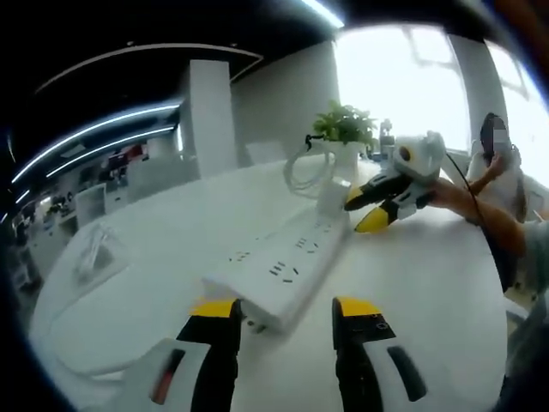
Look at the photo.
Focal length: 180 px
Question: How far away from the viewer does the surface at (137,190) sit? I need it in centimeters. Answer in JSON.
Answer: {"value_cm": 87.2}

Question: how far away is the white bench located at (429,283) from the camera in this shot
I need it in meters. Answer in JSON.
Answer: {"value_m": 0.130}

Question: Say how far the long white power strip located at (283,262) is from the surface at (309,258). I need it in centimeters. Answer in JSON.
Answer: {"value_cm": 2.6}

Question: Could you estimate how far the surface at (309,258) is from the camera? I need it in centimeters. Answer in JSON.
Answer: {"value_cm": 17.2}

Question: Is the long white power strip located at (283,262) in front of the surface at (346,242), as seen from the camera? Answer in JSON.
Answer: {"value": true}

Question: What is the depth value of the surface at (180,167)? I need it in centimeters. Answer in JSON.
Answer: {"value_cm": 103.3}

